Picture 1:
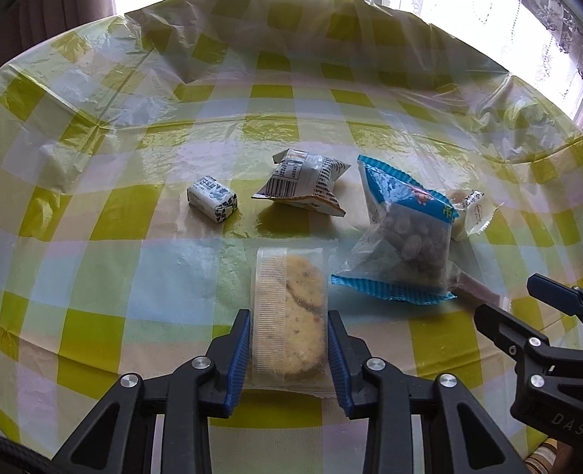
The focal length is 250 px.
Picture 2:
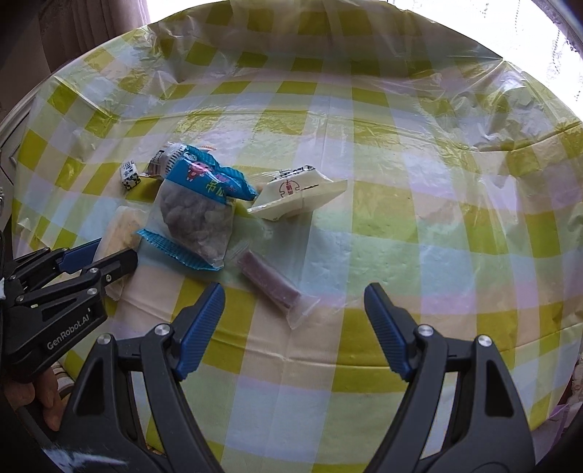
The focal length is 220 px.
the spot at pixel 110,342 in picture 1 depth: 10.8 centimeters.
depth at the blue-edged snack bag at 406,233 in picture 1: 12.1 centimeters.
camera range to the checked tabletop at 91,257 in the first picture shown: 13.8 centimeters.
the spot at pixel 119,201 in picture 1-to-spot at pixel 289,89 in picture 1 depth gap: 13.7 centimeters.
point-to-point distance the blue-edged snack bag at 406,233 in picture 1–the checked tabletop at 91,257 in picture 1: 20.9 centimeters.
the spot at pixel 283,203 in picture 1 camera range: 16.7 centimeters.
